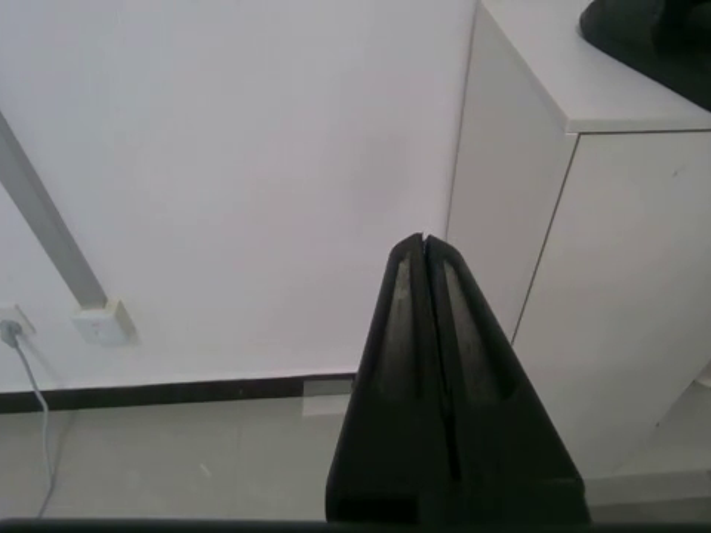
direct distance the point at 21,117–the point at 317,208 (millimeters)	310
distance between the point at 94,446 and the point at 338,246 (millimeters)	534
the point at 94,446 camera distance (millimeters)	790
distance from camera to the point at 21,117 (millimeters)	501
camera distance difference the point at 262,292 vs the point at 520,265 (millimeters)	316
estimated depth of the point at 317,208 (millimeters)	581
